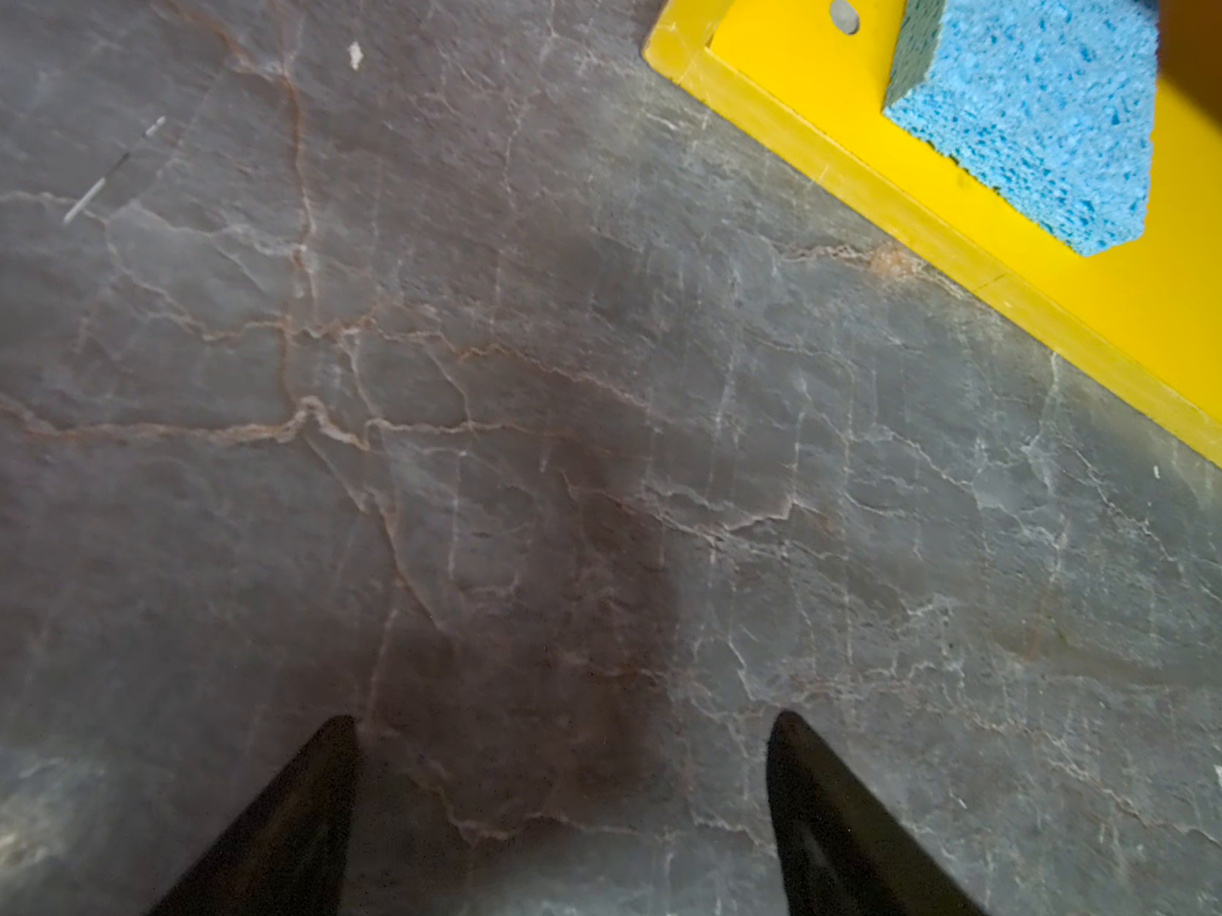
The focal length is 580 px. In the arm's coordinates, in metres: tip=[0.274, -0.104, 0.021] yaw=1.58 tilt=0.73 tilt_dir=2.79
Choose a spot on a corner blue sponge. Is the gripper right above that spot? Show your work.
Corner blue sponge: pixel (1021, 84)
Spot straight below the gripper: (531, 725)
Gap right in the picture ≈ 0.120 m
Gap up in the picture ≈ 0.138 m
Picture right, in the arm's axes = (cos(yaw), sin(yaw)) = (cos(1.58), sin(1.58)) = (-0.009, 1.000)
Picture up, in the arm's axes = (-sin(yaw), cos(yaw)) = (-1.000, -0.009)
Move = gap right × picture right + gap up × picture up = 0.120 × (-0.009, 1.000) + 0.138 × (-1.000, -0.009) = (-0.139, 0.119) m
New position = tip + move = (0.274, -0.104) + (-0.139, 0.119) = (0.135, 0.015) m
Distance to move = √((-0.139)² + 0.119²) = 0.183 m
Lined up (within 0.02 m)? 0.183 ≥ 0.02, so no
